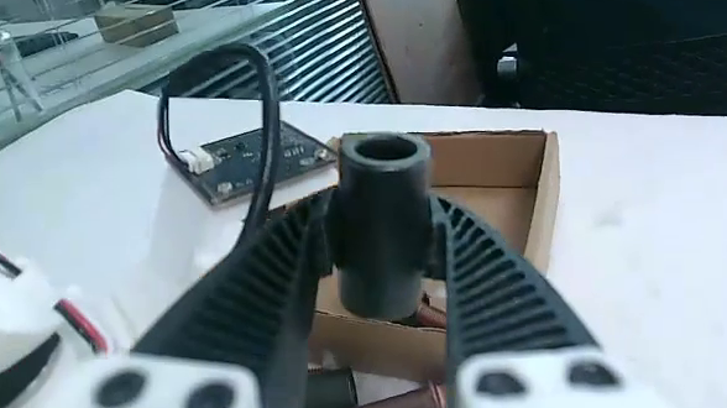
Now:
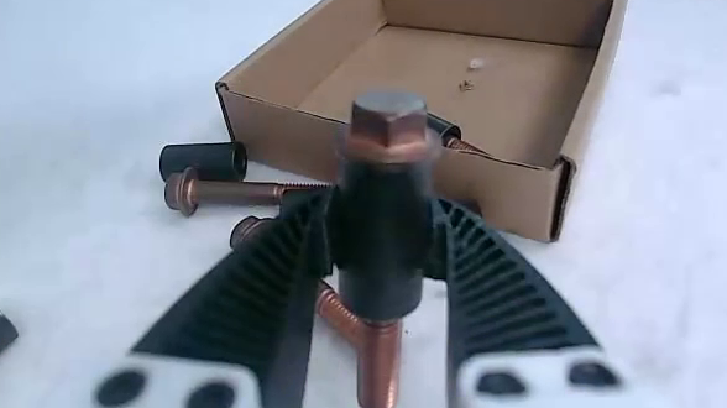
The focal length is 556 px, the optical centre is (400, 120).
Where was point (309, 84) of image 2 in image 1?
hidden
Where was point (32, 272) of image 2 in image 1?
out of view
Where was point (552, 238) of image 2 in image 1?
hidden
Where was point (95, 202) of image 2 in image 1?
hidden
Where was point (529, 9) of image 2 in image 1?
[477, 159]
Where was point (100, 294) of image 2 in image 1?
out of view
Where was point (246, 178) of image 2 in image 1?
hidden
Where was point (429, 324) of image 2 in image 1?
out of view
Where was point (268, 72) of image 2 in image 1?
hidden
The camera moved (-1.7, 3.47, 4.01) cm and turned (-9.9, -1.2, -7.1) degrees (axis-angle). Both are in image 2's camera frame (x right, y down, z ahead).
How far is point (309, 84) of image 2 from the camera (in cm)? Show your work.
In image 1: hidden, so can't triangulate
Depth by eye ~ 30.2 cm
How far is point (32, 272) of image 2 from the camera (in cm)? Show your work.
In image 1: out of view, so can't triangulate
Depth by eye ~ 20.9 cm
